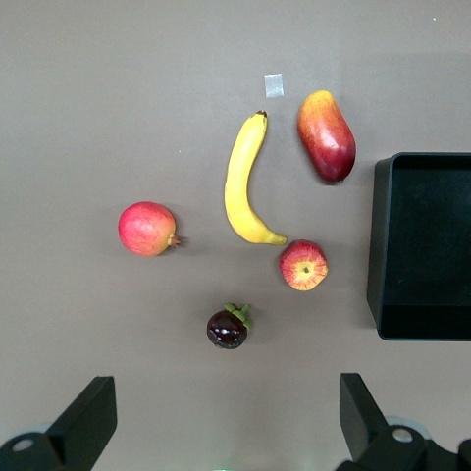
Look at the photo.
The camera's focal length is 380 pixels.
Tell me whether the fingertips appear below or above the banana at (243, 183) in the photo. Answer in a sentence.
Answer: In the photo, the fingertips are below the banana at (243, 183).
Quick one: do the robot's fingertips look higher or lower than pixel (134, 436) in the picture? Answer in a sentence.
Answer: In the picture, the robot's fingertips appear higher than pixel (134, 436).
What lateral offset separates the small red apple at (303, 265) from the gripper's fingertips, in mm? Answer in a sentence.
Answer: I need to move sideways to line up with the small red apple at (303, 265), and the move is 77 millimetres right.
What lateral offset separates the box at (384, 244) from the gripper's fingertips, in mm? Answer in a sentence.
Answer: I need to move sideways to line up with the box at (384, 244), and the move is 175 millimetres right.
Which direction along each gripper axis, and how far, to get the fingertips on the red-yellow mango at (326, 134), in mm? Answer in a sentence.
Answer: In the gripper's own frame, the offset from the fingertips to the red-yellow mango at (326, 134) is 102 millimetres right, 168 millimetres up and 340 millimetres forward.
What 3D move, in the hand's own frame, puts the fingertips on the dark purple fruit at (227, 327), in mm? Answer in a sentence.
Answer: The hand-frame displacement from the fingertips to the dark purple fruit at (227, 327) is 30 millimetres left, 100 millimetres down and 385 millimetres forward.
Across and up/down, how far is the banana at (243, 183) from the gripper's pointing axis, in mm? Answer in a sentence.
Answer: The in-plane displacement from the gripper axis to the banana at (243, 183) amounts to 5 millimetres left and 108 millimetres up.
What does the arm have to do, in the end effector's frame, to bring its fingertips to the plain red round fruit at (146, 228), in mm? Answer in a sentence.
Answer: In the end effector's own frame, reaching the plain red round fruit at (146, 228) takes a move of 135 millimetres left, 47 millimetres up and 353 millimetres forward.
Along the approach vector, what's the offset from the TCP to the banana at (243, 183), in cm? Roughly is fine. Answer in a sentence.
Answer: Projected onto the approach axis, the distance from the fingertips to the banana at (243, 183) comes to 37 centimetres.
